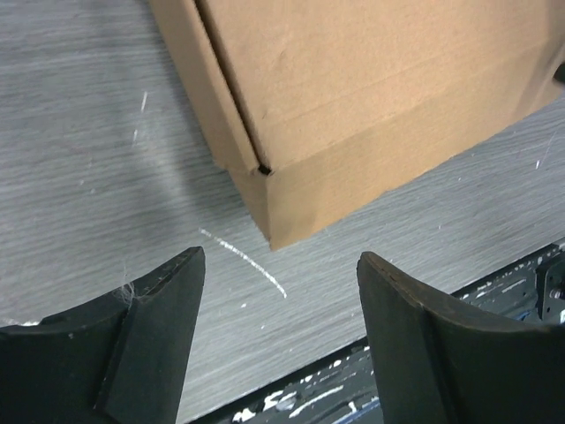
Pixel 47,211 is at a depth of 7 in.
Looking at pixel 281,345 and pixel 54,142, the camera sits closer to pixel 54,142.
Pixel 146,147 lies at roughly 7 in from the camera.
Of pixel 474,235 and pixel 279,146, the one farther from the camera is pixel 474,235.
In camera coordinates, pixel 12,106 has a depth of 6 in.
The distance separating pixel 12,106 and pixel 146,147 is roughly 2 in.
